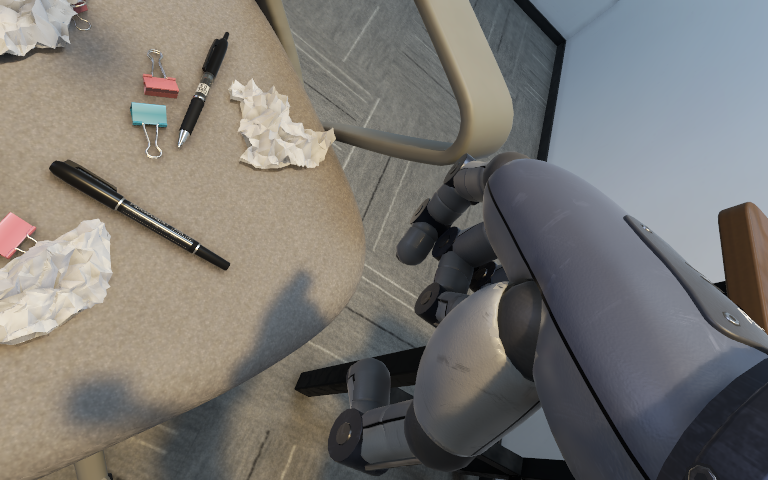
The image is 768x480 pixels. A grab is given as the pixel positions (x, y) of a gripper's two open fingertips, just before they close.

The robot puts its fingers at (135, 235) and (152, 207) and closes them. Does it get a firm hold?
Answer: Yes

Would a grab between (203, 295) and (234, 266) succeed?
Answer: No

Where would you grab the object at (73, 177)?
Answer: [[132, 238], [157, 206]]

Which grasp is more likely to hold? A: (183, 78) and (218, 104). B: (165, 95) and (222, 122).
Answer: A

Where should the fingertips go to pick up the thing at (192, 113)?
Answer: [[186, 78], [220, 96]]

